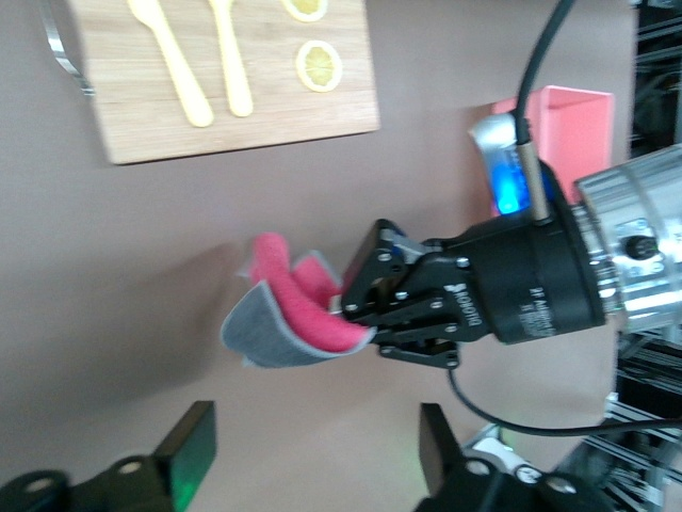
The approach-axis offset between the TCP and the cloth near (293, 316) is 5.9 inches.
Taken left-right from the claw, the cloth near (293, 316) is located 1.1 inches to the left.
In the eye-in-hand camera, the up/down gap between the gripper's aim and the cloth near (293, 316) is 0.3 inches up.
